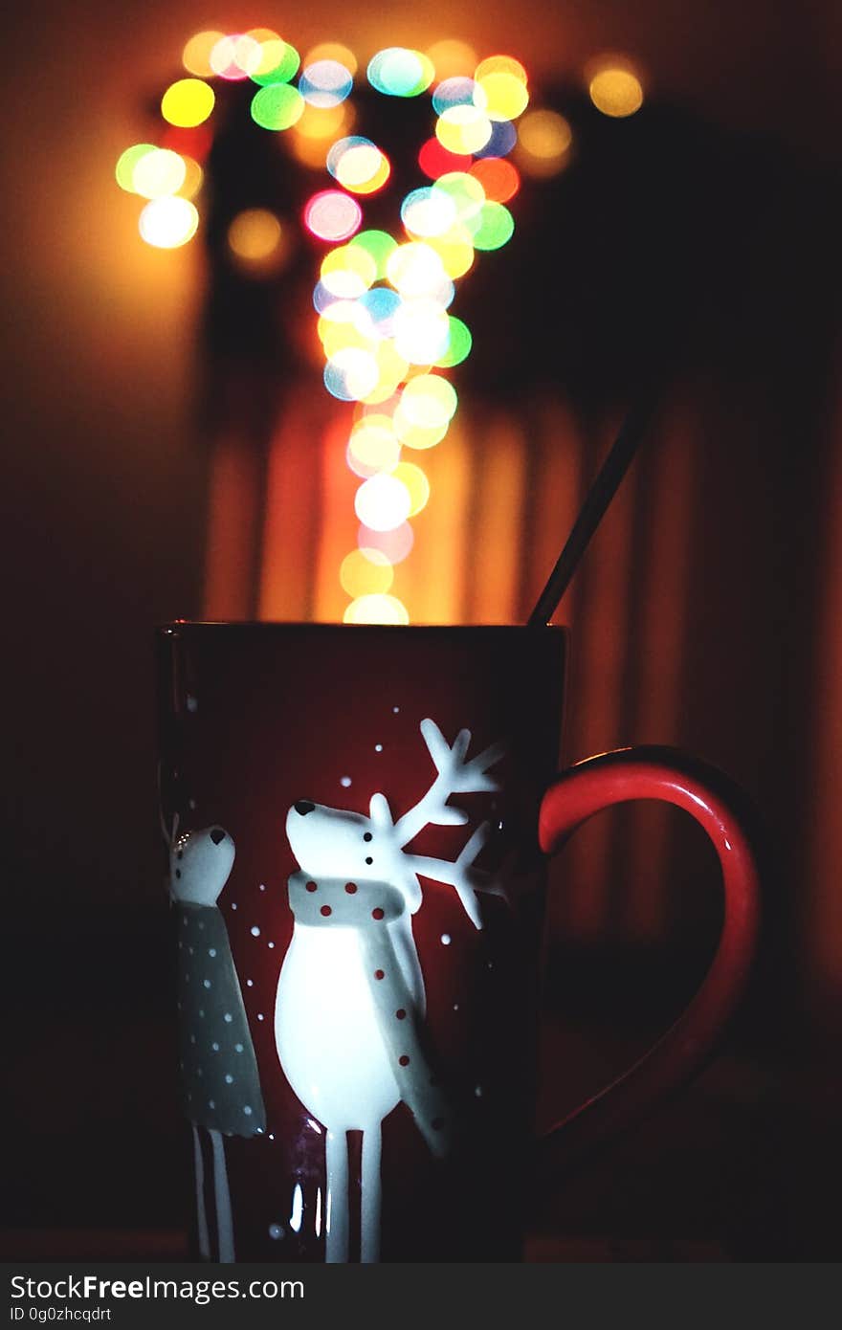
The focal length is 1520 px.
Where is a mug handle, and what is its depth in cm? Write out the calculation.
Position in the image: (730, 947)
Endpoints: (643, 1115), (671, 752)
Apparent span = sqrt((671 - 643)^2 + (1115 - 752)^2) = 364 px
Physical span ≈ 7.9 cm
Distance = focal length * physical span / apparent span = 1520 * 7.9 / 364 = 33.0 cm
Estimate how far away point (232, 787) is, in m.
0.321
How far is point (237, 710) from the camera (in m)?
0.320
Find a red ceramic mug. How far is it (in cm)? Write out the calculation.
Position in the image: (387, 926)
Endpoints: (377, 1255), (398, 628)
Apparent span = sqrt((398 - 377)^2 + (1255 - 628)^2) = 627 px
Physical span ≈ 13.2 cm
Distance = focal length * physical span / apparent span = 1520 * 13.2 / 627 = 32.0 cm
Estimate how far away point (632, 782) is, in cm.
32.7
